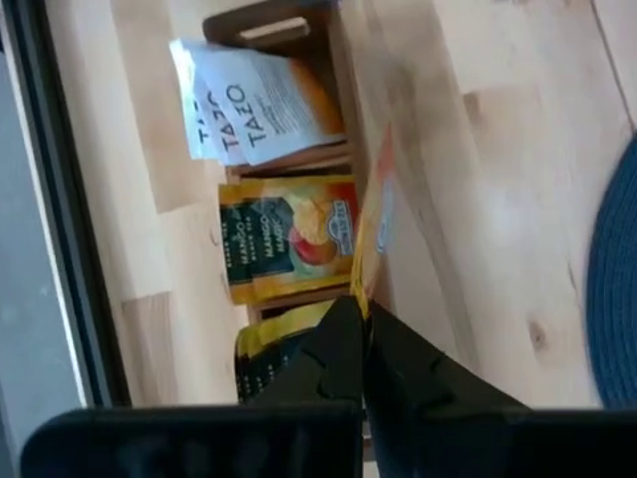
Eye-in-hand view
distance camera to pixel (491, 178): 26.2 cm
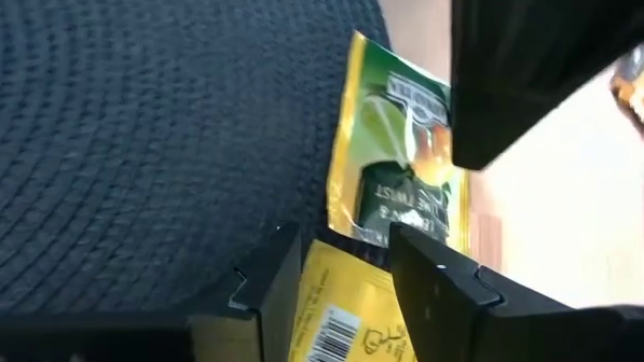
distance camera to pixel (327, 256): 11.6 cm
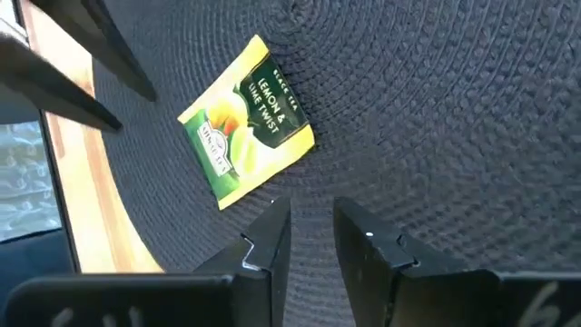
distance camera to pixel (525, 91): 10.0 cm
